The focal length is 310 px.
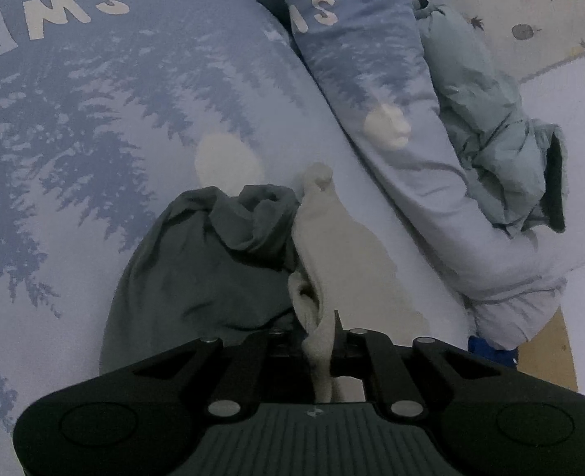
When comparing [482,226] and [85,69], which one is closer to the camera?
[85,69]

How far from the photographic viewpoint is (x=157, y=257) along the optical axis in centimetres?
17.2

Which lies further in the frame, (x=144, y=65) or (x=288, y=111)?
(x=288, y=111)

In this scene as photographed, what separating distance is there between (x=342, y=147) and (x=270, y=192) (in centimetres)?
28.8

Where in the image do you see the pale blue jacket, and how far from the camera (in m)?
[484, 128], 0.518 m

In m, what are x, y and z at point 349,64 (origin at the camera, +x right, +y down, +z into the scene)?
(0.087, -0.279, 0.426)

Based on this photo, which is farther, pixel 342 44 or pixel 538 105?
pixel 538 105

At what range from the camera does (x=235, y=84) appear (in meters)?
0.310

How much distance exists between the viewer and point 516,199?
0.541 m

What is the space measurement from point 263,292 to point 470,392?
147 mm

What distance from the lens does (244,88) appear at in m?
0.319

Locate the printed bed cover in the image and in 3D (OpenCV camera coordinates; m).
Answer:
(101, 137), at (-0.137, -0.070, 0.175)

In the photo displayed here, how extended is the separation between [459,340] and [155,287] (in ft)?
2.741

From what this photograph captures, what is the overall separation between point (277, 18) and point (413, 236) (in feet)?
1.704

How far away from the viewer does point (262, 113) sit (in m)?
0.332

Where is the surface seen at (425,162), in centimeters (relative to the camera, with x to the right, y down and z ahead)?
(23.4, -13.6, 49.2)

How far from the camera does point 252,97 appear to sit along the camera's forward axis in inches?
12.85

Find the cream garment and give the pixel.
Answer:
(327, 252)

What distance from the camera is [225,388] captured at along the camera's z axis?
68mm

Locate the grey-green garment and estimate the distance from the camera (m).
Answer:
[191,260], 0.181 m

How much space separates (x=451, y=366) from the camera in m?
0.075
